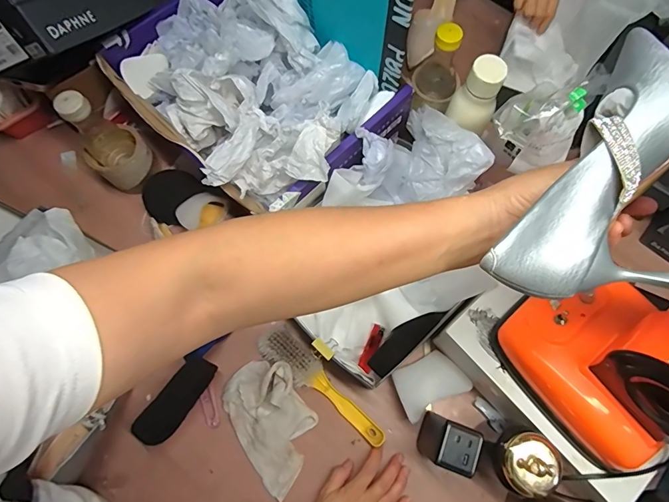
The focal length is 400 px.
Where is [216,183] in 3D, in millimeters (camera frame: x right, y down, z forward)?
(-157, -91, 562)

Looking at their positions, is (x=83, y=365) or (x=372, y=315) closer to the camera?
(x=83, y=365)

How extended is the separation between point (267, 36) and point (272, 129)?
0.149 meters

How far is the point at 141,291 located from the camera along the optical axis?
9.29 inches

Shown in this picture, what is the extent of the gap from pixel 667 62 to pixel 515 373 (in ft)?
1.227

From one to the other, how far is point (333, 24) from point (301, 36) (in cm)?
5.4

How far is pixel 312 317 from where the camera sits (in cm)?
58.6

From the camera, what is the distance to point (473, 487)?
567 mm

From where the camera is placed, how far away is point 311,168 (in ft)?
1.762

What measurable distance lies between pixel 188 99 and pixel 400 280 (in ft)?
1.454

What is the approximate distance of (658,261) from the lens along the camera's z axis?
2.280 ft

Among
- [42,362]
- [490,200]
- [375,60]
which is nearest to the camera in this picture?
[42,362]

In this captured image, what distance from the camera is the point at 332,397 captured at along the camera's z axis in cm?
61.1

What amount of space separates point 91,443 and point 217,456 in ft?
0.519

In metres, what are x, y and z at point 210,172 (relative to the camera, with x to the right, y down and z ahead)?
(-0.161, -0.104, 0.548)

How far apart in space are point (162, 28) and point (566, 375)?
78.1 cm

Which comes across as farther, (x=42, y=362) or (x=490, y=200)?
(x=490, y=200)

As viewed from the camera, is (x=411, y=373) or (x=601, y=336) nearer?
(x=601, y=336)

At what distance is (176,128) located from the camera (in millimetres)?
620

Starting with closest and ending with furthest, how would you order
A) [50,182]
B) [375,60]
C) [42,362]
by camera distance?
[42,362] < [375,60] < [50,182]

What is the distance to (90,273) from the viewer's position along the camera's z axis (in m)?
0.234

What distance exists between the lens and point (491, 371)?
0.512 meters

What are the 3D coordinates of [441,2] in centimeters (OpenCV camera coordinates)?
(22.2, -51.1, 81.6)
